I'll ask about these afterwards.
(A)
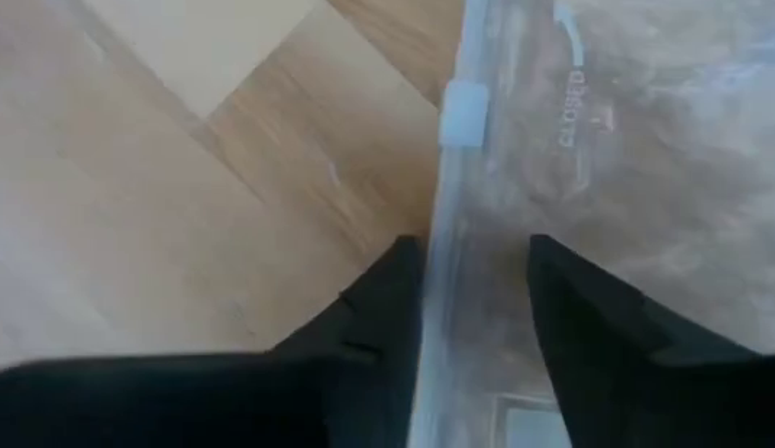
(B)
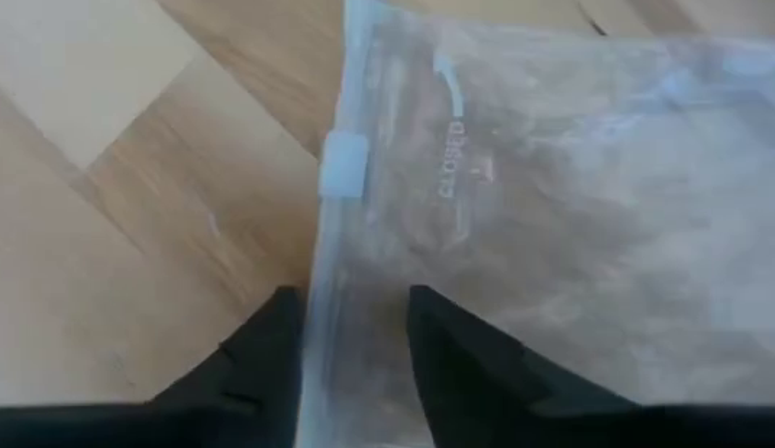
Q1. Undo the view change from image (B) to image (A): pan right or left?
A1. right

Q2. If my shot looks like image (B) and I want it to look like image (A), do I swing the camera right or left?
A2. left

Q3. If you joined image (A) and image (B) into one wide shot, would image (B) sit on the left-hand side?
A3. no

